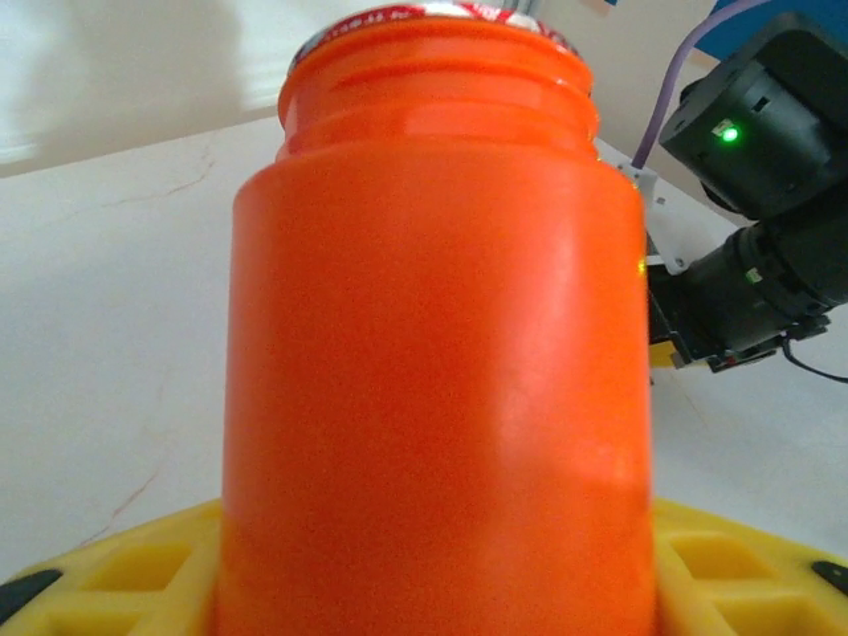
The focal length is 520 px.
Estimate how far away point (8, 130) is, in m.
0.385
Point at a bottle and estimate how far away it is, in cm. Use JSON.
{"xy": [437, 371], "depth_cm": 5.4}
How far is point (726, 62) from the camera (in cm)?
23.4
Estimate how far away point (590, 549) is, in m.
0.055
